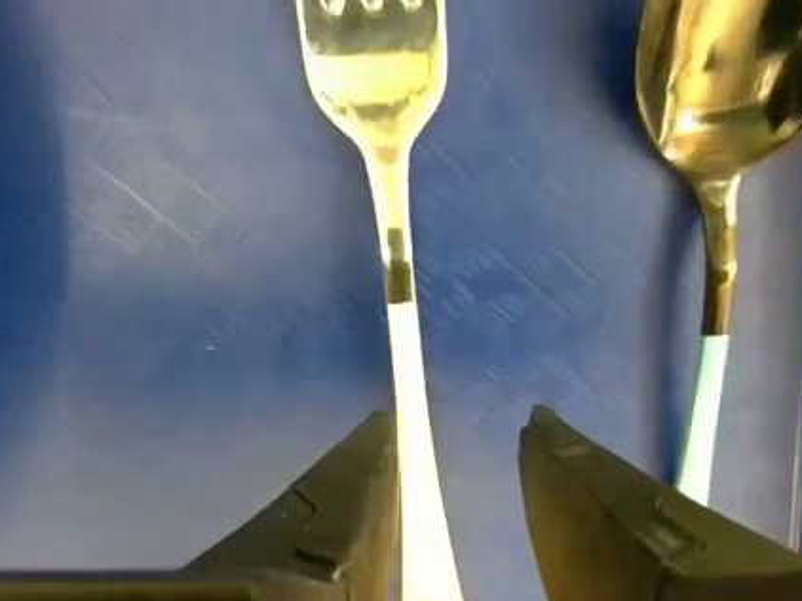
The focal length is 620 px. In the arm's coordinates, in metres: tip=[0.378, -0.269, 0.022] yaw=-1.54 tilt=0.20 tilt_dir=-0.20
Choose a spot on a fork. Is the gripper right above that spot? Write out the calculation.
Fork: pixel (375, 115)
Where the gripper would land: (460, 408)
Gap right in the picture: about -0.018 m
Gap up in the picture: about 0.059 m
Picture right, in the arm's axes = (cos(yaw), sin(yaw)) = (cos(-1.54), sin(-1.54)) = (0.031, -1.000)
Picture up, in the arm's axes = (-sin(yaw), cos(yaw)) = (1.000, 0.031)
Move = gap right * picture right + gap up * picture up = -0.018 * (0.031, -1.000) + 0.059 * (1.000, 0.031) = (0.058, 0.020) m
New position = tip + move = (0.378, -0.269) + (0.058, 0.020) = (0.436, -0.249) m
Distance to move = sqrt(0.058^2 + 0.020^2) = 0.061 m
Lined up (within 0.02 m)? 0.061 >= 0.02, so no
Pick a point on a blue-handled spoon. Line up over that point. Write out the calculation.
Blue-handled spoon: pixel (732, 86)
Where the gripper would land: (460, 408)
Gap right in the picture: about 0.043 m
Gap up in the picture: about 0.063 m
Picture right, in the arm's axes = (cos(yaw), sin(yaw)) = (cos(-1.54), sin(-1.54)) = (0.031, -1.000)
Picture up, in the arm's axes = (-sin(yaw), cos(yaw)) = (1.000, 0.031)
Move = gap right * picture right + gap up * picture up = 0.043 * (0.031, -1.000) + 0.063 * (1.000, 0.031) = (0.064, -0.041) m
New position = tip + move = (0.378, -0.269) + (0.064, -0.041) = (0.442, -0.310) m
Distance to move = sqrt(0.064^2 + (-0.041)^2) = 0.076 m
Already lined up (within 0.02 m)? 0.076 >= 0.02, so no
